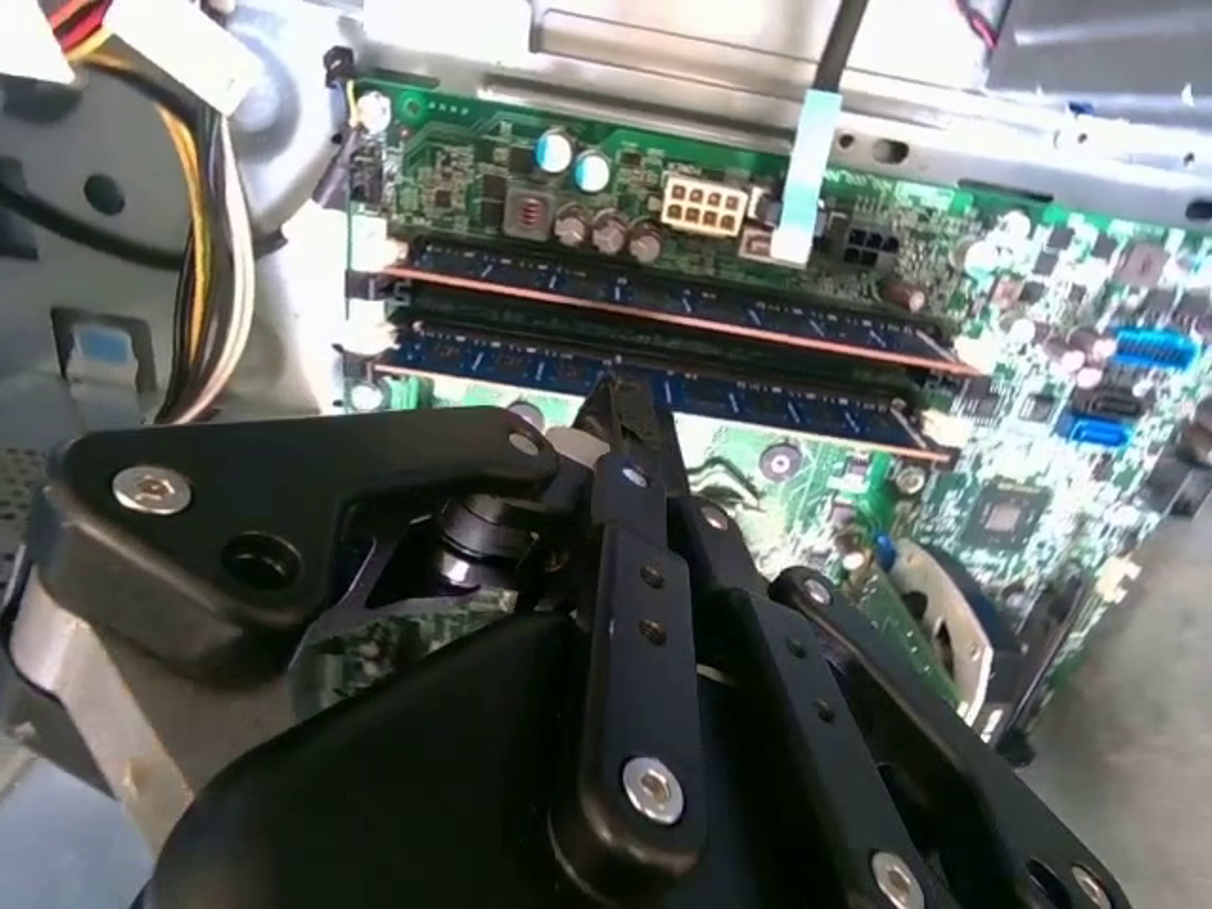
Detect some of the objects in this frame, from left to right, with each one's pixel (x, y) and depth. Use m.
black cable: [31, 207]; 0.192 m
black cable: [180, 372]; 0.192 m
black cable: [186, 110]; 0.172 m
black cable: [336, 175]; 0.178 m
blue RAM stick: [434, 351]; 0.178 m
white plastic connector: [690, 205]; 0.172 m
black cable: [845, 27]; 0.158 m
white plastic connector: [949, 430]; 0.192 m
green expansion card: [1010, 387]; 0.205 m
white plastic connector: [1112, 582]; 0.232 m

